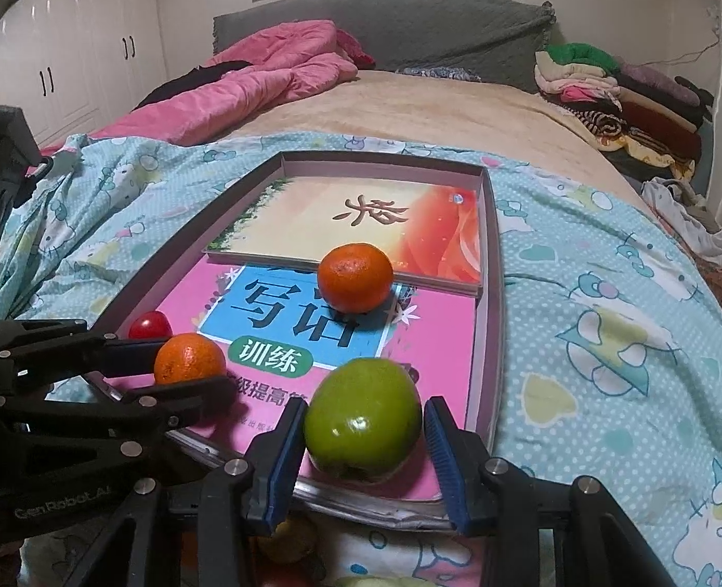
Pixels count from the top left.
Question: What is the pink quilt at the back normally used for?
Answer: keeping warm in bed

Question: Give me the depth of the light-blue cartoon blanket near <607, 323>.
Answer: about 15.4 cm

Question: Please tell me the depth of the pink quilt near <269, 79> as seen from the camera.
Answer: about 70.9 cm

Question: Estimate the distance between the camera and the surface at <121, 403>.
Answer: about 8.5 cm

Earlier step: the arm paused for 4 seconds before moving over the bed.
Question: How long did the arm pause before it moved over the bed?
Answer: The arm paused for 4 seconds.

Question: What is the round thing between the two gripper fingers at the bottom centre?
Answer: a green apple-like fruit

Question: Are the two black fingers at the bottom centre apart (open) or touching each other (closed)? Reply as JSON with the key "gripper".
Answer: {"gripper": "open"}

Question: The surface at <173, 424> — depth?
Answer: about 9.9 cm

